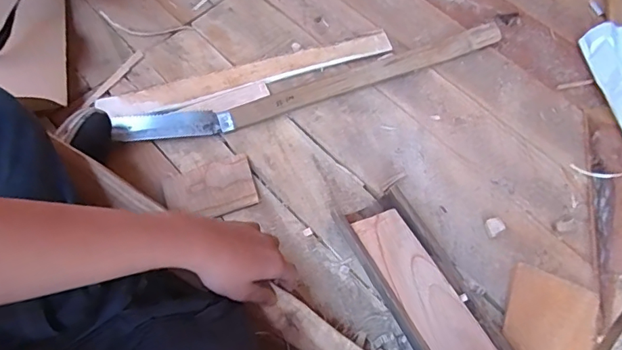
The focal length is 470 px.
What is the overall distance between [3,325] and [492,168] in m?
0.576

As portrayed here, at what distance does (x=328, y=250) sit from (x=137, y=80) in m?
0.389

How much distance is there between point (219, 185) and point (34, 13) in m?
0.429

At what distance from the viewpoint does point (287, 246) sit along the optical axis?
60.0cm

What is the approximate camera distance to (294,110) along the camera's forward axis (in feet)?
2.213

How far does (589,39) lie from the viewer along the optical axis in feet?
2.289

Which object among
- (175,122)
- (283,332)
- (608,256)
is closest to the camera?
(283,332)

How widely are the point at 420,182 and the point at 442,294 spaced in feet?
0.541

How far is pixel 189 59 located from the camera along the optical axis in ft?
2.344

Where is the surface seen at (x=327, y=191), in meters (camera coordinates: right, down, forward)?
(0.021, 0.021, 0.630)

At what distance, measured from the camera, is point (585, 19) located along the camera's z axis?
2.417ft

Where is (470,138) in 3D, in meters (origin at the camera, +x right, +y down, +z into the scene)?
(0.221, -0.051, 0.664)

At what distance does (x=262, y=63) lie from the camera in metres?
0.699

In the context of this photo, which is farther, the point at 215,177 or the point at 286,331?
the point at 215,177

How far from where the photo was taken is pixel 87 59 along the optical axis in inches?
28.56

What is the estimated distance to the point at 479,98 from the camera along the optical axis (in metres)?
0.688

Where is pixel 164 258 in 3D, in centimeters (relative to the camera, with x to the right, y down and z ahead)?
(-12.5, 7.1, 40.0)

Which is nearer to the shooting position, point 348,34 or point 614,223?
point 614,223

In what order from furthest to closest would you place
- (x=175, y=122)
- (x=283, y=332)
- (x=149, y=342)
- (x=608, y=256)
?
(x=175, y=122) → (x=608, y=256) → (x=283, y=332) → (x=149, y=342)

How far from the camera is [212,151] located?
2.136 feet

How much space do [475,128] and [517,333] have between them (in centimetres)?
27.7

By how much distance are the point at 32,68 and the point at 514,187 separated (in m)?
0.699

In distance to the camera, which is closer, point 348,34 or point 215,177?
point 215,177
